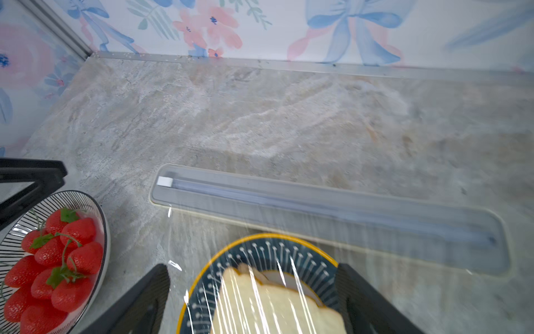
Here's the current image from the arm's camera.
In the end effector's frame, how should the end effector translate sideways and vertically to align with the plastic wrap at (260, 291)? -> right 0.004 m, down 0.108 m
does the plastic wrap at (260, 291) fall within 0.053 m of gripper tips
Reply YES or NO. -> NO
